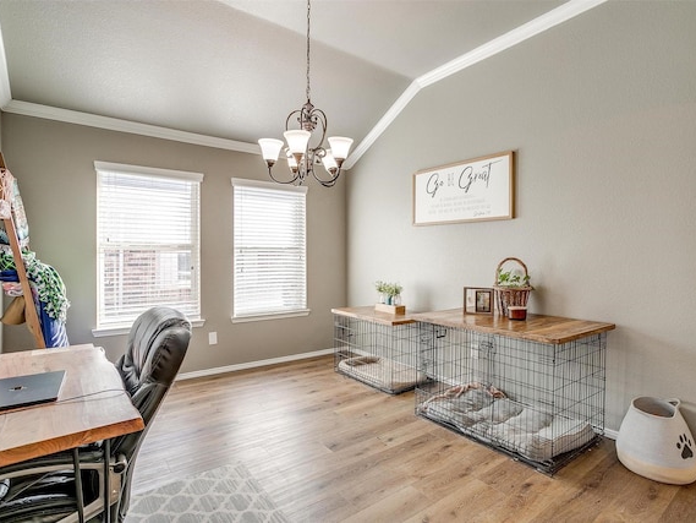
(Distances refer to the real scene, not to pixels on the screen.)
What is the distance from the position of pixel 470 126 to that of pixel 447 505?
9.35 ft

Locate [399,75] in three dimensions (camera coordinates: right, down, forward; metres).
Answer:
(0.49, -1.76, 3.70)

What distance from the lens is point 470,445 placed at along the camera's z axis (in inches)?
99.0

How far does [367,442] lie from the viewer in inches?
101

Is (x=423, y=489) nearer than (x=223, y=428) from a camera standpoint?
Yes

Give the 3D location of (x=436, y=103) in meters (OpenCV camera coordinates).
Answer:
(0.83, -1.49, 3.68)

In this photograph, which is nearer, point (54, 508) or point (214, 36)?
point (54, 508)

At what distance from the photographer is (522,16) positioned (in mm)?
2816

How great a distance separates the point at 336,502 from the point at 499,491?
0.85 m

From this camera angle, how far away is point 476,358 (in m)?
3.37

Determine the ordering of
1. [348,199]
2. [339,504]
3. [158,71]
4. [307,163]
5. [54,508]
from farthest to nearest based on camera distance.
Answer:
[348,199], [158,71], [307,163], [339,504], [54,508]

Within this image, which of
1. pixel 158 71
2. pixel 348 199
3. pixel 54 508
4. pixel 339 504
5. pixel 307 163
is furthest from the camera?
pixel 348 199

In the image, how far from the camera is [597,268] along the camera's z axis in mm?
2623

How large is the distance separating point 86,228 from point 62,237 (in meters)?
0.18

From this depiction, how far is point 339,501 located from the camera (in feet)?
6.48

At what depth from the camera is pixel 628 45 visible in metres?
2.45

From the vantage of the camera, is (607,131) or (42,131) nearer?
(607,131)

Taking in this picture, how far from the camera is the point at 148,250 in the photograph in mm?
3734

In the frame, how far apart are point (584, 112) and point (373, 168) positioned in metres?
2.24

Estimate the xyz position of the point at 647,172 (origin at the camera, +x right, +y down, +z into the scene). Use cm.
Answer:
(185, -55, 239)

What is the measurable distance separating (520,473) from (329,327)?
9.73 feet

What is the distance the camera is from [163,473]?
7.32 feet

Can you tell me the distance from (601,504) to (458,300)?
6.04 ft
